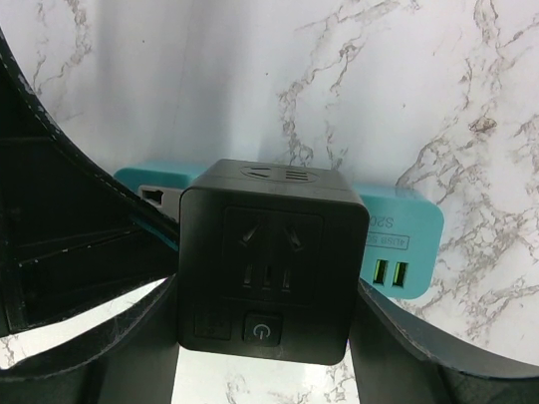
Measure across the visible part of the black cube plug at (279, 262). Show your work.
True size ≈ 5.7 cm
Endpoints: (179, 251), (359, 271)
Size in pixels = √((359 − 179)² + (271 − 251)²) = 181 px
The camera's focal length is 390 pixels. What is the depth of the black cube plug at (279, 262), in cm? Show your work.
Depth = focal length × true size ÷ size in pixels = 390 × 5.7 ÷ 181 = 12.3 cm
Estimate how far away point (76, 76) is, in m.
0.213
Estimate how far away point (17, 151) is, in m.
0.121
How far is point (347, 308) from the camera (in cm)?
12.6
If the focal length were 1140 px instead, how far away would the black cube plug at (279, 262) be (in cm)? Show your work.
Depth = focal length × true size ÷ size in pixels = 1140 × 5.7 ÷ 181 = 35.9 cm
